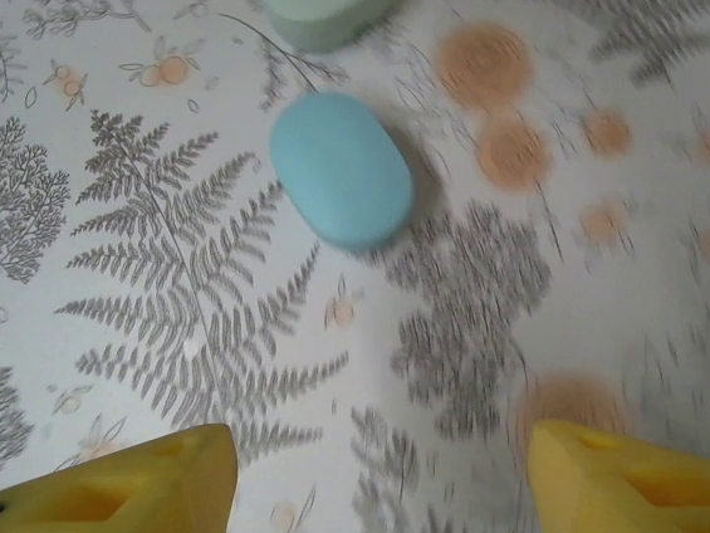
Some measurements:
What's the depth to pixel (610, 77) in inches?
Around 7.7 inches.

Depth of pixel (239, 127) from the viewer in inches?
Estimated at 7.9 inches.

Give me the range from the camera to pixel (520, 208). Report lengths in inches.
The depth is 7.3 inches.

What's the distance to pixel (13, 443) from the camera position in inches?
The depth is 7.2 inches.

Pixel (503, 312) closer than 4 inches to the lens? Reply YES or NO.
NO.

